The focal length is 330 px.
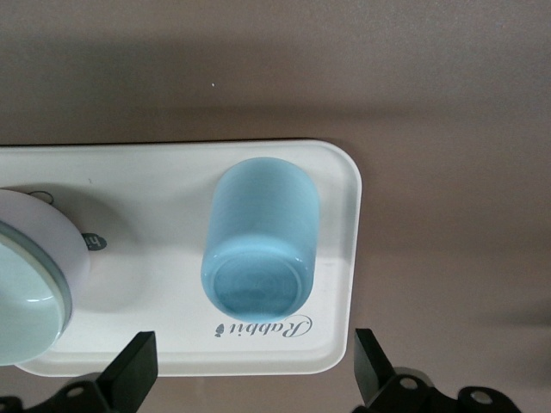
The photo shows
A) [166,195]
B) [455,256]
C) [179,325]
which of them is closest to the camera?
[166,195]

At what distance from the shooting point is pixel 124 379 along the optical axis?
0.118 metres

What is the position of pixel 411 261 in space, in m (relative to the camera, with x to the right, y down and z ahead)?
(0.106, 0.040, 0.262)

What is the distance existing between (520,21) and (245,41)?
0.506ft

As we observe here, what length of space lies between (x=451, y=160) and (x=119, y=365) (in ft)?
0.727

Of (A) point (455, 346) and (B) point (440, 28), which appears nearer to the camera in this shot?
(B) point (440, 28)

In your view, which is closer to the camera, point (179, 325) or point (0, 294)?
point (0, 294)

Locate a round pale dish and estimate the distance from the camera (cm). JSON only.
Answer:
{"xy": [27, 275], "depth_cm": 19.5}

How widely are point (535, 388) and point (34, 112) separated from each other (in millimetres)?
495

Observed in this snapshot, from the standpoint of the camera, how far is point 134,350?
13.0 centimetres

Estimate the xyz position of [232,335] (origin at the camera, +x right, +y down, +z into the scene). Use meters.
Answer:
(-0.041, 0.112, 0.299)

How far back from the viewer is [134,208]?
0.240 meters

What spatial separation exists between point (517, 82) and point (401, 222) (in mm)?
112

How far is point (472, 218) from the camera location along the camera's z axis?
24.4 cm

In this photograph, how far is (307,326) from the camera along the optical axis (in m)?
0.293

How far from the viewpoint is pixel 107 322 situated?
0.292 meters

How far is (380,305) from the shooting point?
28.4cm

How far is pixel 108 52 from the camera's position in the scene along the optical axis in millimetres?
194
